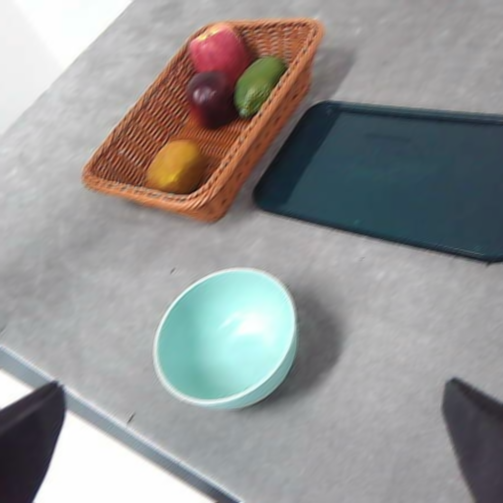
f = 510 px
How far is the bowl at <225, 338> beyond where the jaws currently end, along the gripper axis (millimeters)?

About 301 mm.

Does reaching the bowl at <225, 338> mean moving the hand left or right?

Left.

